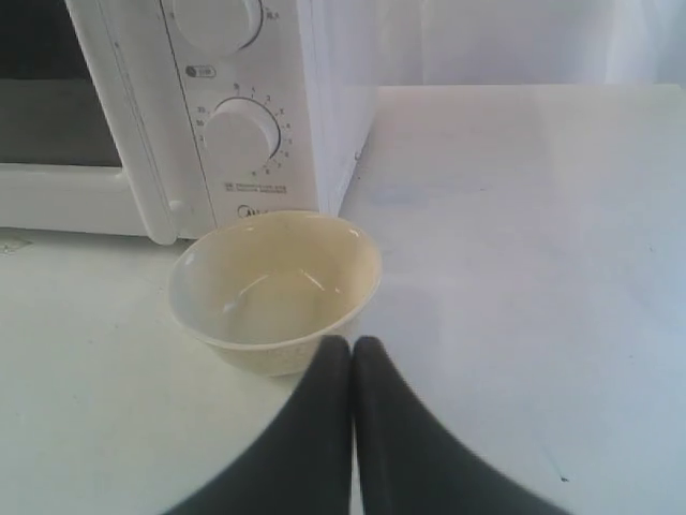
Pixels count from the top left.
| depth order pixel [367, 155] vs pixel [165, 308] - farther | Pixel [367, 155] |
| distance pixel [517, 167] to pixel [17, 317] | 42.6 cm |
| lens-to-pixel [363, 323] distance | 33.8 cm |
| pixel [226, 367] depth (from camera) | 31.7 cm |
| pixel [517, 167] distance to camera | 49.9 cm |
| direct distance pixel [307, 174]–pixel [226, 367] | 13.3 cm |
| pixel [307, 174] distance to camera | 35.2 cm |
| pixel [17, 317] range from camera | 36.3 cm |
